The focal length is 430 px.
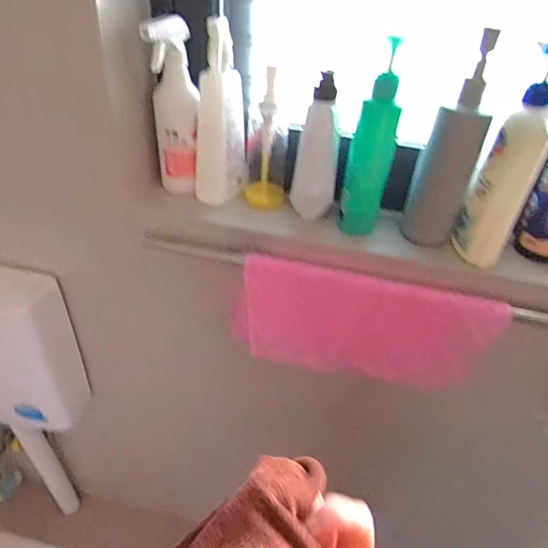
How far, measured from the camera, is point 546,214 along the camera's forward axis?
573mm

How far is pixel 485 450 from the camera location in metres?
0.853

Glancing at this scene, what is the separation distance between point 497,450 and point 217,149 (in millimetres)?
775

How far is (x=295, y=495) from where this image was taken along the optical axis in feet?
0.844

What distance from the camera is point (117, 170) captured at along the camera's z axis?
2.020ft

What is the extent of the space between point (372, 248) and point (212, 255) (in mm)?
236

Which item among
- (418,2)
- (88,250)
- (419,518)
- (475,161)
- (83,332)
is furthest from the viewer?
(419,518)

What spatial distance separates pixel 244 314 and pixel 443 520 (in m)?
0.824

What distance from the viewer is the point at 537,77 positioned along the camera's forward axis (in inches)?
18.61

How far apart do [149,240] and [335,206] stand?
28.0 centimetres

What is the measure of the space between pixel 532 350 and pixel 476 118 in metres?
0.339

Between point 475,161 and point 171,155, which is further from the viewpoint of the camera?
point 171,155

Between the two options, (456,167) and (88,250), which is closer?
(456,167)

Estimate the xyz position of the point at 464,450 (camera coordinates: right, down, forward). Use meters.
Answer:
(0.395, 0.364, 0.874)

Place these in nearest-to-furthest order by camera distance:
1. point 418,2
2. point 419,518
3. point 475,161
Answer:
point 475,161, point 418,2, point 419,518

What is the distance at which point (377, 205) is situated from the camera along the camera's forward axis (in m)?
0.608

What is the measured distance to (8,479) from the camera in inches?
50.55

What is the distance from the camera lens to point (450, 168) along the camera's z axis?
0.579m

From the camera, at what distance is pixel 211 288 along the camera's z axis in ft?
2.214

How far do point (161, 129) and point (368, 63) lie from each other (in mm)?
303

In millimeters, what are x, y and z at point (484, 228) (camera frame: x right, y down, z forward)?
(287, -62, 577)

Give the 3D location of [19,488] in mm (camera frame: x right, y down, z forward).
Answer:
(-758, 639, 1295)

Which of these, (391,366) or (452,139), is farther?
(391,366)
